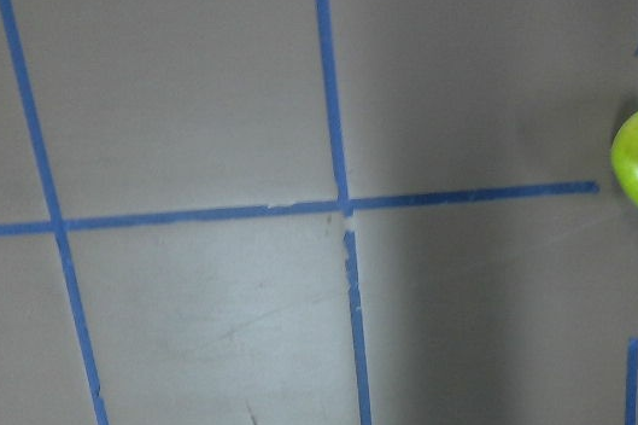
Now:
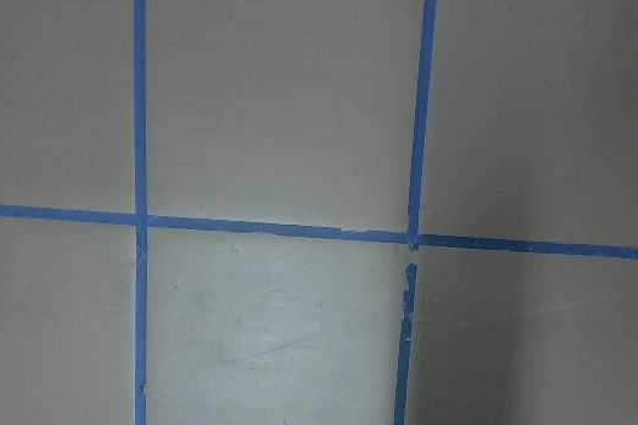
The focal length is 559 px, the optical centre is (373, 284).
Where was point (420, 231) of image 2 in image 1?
[351, 196]
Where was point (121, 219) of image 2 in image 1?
[37, 228]
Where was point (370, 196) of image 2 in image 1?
[292, 164]
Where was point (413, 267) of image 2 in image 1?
[350, 234]
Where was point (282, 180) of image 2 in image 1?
[196, 161]
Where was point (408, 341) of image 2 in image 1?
[359, 310]
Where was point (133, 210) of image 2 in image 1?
[47, 217]
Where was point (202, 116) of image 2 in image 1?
[96, 104]
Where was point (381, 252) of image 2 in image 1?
[315, 223]
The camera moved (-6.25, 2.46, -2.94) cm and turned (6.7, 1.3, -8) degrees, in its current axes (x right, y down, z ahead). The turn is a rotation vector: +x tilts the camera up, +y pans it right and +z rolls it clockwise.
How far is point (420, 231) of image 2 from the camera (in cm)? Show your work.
In image 1: (351, 196)
Lens distortion: small
With the camera's turn undone = (351, 196) rotated by (-6.7, -1.3, 8) degrees = (346, 259)
Shift in x = 346 - 420 = -74 px
Pixels from centre = 346 - 373 = -27 px
Depth = (focal length * move right - pixels from centre * move ahead) / shift = (559 * (-6.25) - (-27) * (-2.94)) / (-74) = (-3493.75 - 79.38) / (-74) = -3573.13 / (-74) = 48.3 cm
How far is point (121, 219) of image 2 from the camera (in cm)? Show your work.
In image 1: (37, 228)
Lens distortion: small
With the camera's turn undone = (37, 228) rotated by (-6.7, -1.3, 8) degrees = (30, 246)
Shift in x = 30 - 121 = -91 px
Pixels from centre = 30 - 373 = -343 px
Depth = (focal length * move right - pixels from centre * move ahead) / shift = (559 * (-6.25) - (-343) * (-2.94)) / (-91) = (-3493.75 - 1008.42) / (-91) = -4502.17 / (-91) = 49.5 cm
